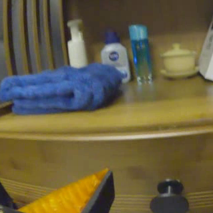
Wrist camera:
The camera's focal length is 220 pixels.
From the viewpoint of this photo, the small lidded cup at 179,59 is 404 mm away.
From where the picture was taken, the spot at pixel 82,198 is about 116 mm away.
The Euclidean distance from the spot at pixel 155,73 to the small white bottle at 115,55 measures 118 mm.
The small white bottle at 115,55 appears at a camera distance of 480 mm.
